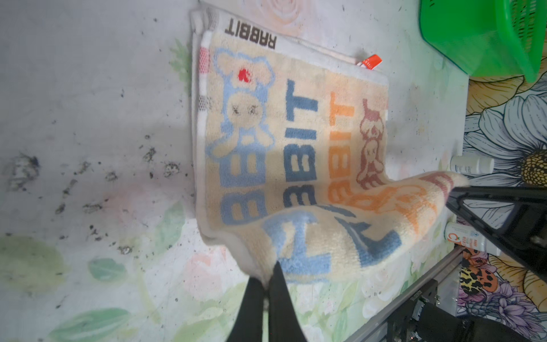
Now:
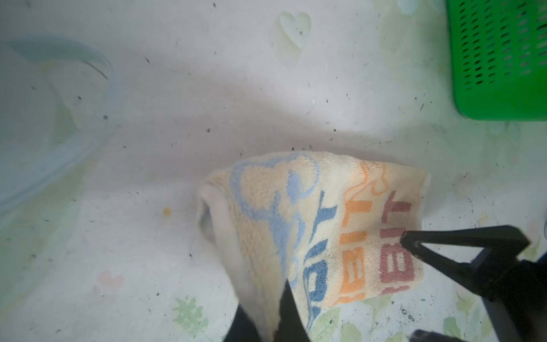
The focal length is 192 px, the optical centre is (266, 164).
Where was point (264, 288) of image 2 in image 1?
moved
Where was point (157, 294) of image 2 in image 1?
[155, 20]
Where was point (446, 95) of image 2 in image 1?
[414, 13]
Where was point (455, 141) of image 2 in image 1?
[415, 55]
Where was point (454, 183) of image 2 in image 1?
[409, 89]
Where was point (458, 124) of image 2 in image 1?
[418, 43]
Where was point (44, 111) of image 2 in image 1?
out of view
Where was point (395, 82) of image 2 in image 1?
out of view
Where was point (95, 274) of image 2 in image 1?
out of view
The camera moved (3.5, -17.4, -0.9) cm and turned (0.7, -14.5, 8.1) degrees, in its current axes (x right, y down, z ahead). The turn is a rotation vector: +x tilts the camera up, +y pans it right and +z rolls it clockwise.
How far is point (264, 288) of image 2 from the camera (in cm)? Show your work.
Match in image 1: it moved, so can't triangulate
Estimated depth ≈ 7.0 cm
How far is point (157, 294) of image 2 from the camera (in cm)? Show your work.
Match in image 1: (155, 20)
Lens distortion: small, but non-square pixels can throw off triangulation
Estimated depth ≈ 15.2 cm
